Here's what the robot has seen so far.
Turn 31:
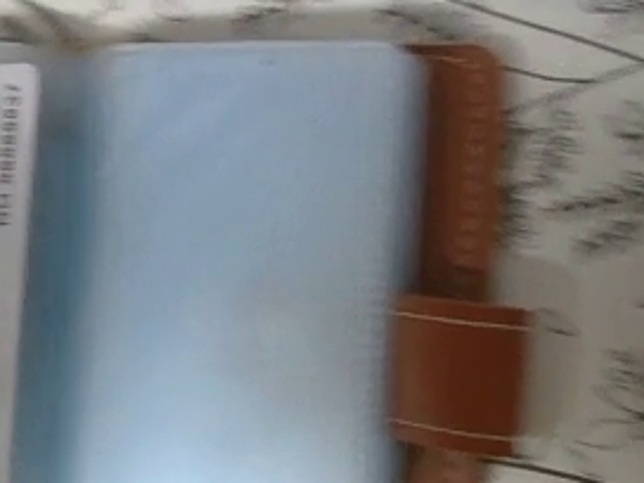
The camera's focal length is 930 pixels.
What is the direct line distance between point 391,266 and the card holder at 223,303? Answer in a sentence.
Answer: That's roughly 2.8 cm.
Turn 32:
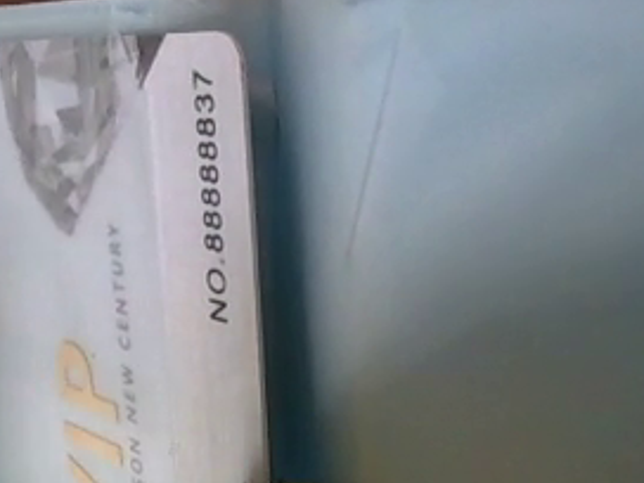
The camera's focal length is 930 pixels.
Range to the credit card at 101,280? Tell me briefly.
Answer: Roughly 10.6 cm from the viewpoint.
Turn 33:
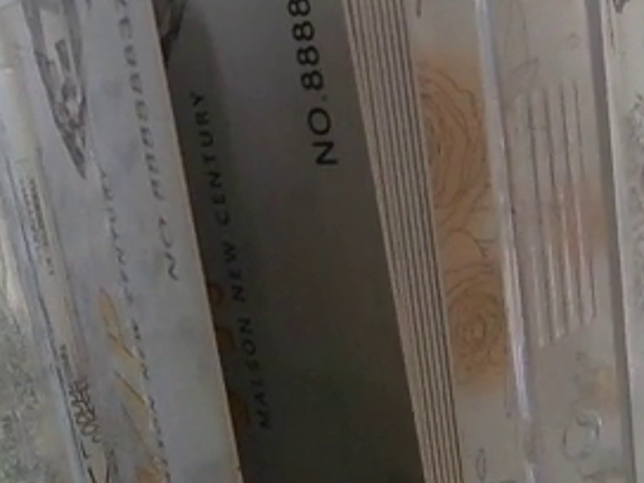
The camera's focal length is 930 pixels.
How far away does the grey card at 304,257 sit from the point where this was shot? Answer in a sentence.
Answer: It's 9.1 cm away.
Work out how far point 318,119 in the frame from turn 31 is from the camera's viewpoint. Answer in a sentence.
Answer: The camera is 14.5 cm from point 318,119 in the frame from turn 31.
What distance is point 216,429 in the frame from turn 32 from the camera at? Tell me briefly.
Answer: Looks like 9.7 cm.
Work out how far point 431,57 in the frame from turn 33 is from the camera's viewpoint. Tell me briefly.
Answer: 19.1 cm or so.
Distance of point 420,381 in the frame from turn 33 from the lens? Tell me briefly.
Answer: Roughly 9.1 cm.
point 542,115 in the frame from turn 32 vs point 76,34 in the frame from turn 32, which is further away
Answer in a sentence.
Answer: Point 76,34 in the frame from turn 32, it's more distant.
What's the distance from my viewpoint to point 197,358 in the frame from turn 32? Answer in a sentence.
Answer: I'd estimate 9.7 cm.
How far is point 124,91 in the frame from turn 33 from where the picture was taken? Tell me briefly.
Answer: 7.5 cm, roughly.
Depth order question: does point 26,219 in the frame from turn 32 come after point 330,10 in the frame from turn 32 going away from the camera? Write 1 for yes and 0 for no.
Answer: 1
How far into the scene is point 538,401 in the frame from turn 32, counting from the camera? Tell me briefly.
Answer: Maybe 7.9 cm.
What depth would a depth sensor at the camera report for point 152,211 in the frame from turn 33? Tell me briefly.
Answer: 7.7 cm or so.
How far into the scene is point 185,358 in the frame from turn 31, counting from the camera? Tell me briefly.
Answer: Depth: 15.1 cm.
